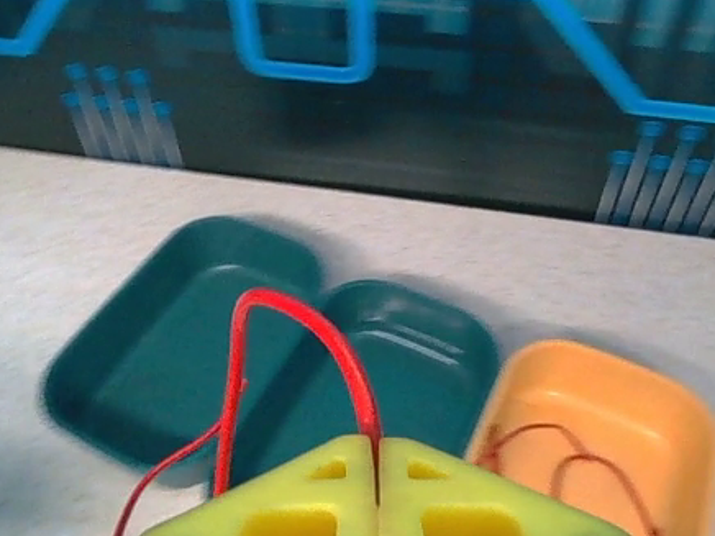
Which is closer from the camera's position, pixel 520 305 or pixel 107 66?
pixel 520 305

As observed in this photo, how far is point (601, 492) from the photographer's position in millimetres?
508

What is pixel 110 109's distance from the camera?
2.403 feet

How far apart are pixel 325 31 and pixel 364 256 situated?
23.0 centimetres

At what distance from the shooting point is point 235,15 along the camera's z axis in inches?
24.06

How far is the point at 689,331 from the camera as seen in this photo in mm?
605

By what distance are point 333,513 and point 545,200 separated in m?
0.671

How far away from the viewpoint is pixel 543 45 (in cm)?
56.8

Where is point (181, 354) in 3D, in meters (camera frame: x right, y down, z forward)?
(-0.163, 0.080, 0.602)

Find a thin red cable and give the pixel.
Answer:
(286, 307)

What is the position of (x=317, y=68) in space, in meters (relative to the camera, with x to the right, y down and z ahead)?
(-0.040, -0.201, 0.636)

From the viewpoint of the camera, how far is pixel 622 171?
0.650 m

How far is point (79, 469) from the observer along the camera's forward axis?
53.9 cm

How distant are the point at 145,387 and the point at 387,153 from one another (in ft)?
1.122

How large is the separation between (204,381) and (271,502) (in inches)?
20.93

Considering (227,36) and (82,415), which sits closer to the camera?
(82,415)

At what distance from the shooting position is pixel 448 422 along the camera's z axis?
0.550 m

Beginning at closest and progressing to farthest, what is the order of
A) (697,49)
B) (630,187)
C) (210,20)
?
(697,49), (210,20), (630,187)
